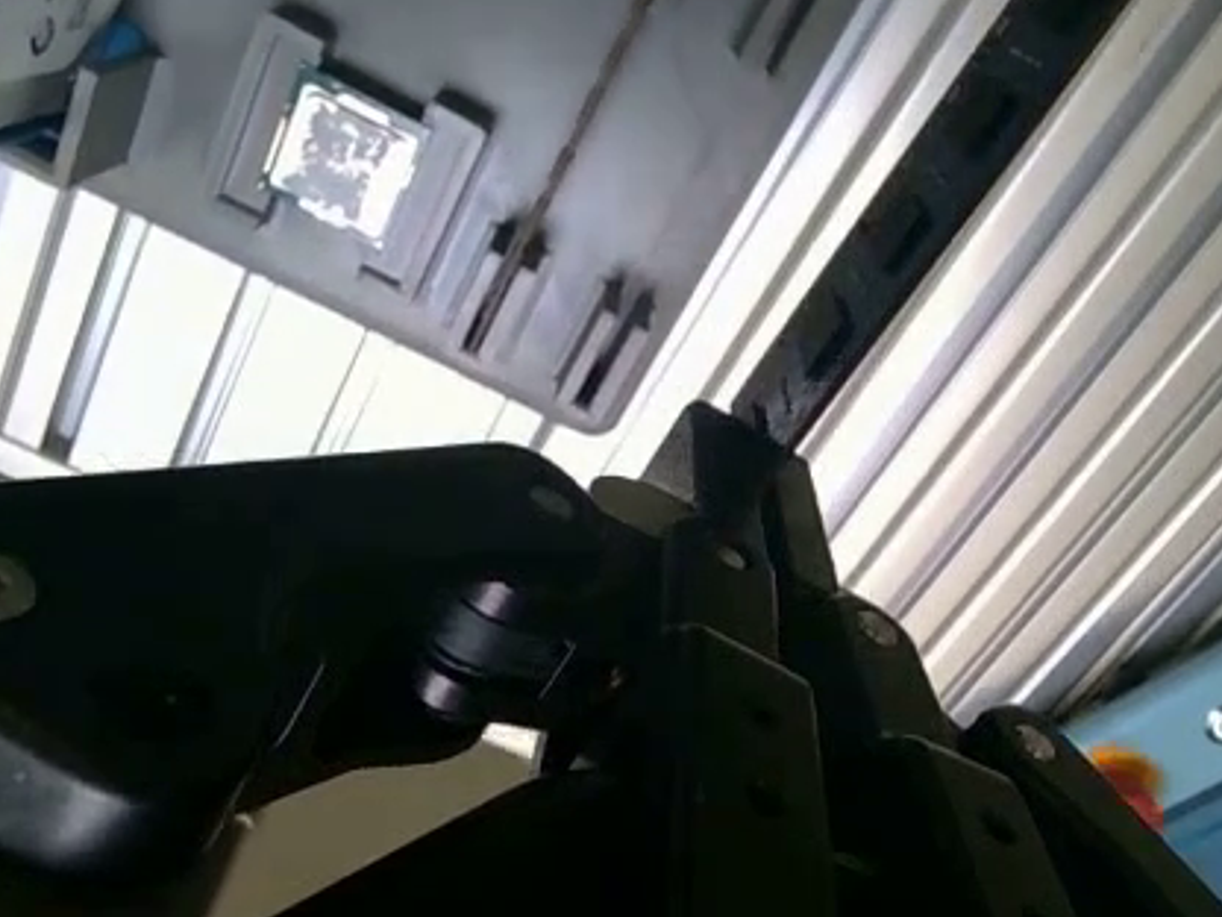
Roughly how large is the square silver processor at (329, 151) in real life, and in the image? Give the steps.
Actual span ≈ 3.5 cm
Edge pixels: (283, 128), (404, 189)
Span in the image = √((404 − 283)² + (189 − 128)²) = 136 px
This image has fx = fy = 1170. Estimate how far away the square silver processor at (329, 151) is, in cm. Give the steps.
Depth = focal length × actual span ÷ span in the image = 1170 × 3.5 ÷ 136 = 30.1 cm
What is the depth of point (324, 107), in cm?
30.8
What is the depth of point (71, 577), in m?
0.07
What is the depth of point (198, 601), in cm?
7.8
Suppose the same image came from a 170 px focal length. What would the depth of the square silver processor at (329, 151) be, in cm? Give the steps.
Depth = focal length × actual span ÷ span in the image = 170 × 3.5 ÷ 136 = 4.4 cm
